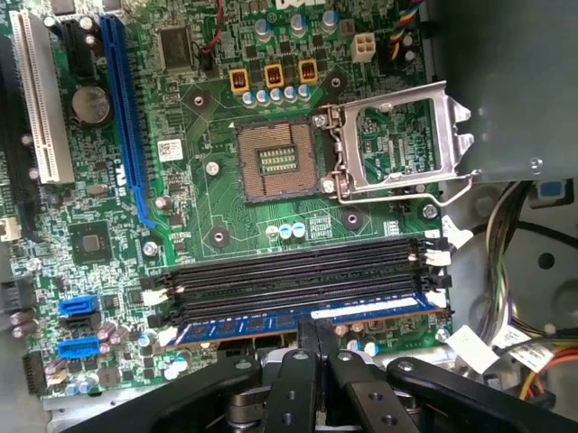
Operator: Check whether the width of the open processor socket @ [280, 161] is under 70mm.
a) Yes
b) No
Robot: a)
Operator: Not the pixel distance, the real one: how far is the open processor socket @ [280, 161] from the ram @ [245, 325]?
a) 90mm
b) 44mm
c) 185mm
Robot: a)
